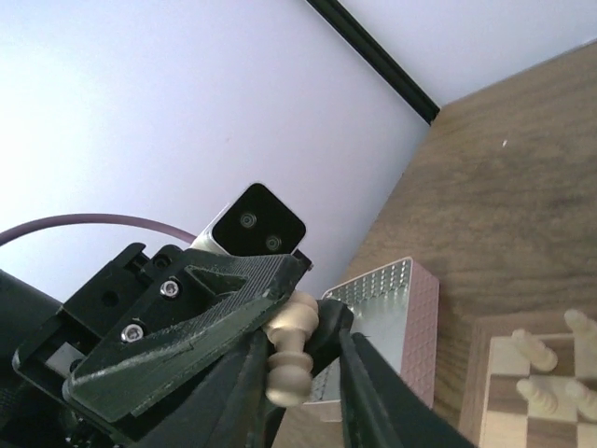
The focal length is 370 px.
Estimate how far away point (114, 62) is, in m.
0.58
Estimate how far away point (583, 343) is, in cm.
25.9
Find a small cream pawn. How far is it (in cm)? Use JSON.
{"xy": [289, 330], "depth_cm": 9.4}
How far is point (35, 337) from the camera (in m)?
0.13
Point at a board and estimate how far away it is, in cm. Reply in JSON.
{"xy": [498, 417], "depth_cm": 27.4}
